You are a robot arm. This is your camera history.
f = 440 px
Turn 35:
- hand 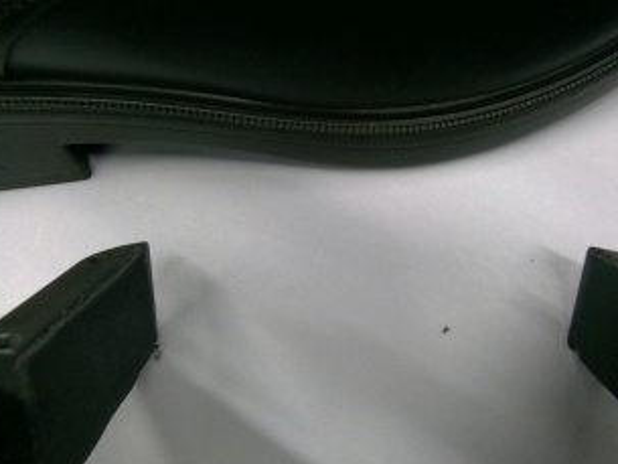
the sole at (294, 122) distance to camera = 12.9cm
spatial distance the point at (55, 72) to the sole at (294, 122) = 6.4cm
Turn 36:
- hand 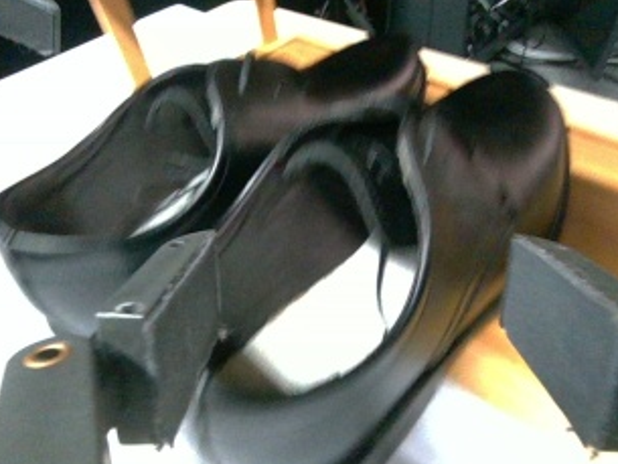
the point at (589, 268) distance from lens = 7.8cm
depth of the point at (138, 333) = 6.4cm
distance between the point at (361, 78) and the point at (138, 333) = 24.0cm
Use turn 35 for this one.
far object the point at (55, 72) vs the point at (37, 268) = the point at (37, 268)
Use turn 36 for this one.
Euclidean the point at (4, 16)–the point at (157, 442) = 21.8cm
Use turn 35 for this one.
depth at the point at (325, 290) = 13.8cm
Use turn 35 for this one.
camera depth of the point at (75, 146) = 14.0cm
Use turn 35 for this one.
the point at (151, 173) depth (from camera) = 15.4cm
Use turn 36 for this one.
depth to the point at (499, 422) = 18.6cm
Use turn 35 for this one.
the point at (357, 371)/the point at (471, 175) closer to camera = the point at (357, 371)
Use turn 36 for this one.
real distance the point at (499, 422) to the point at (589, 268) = 13.5cm
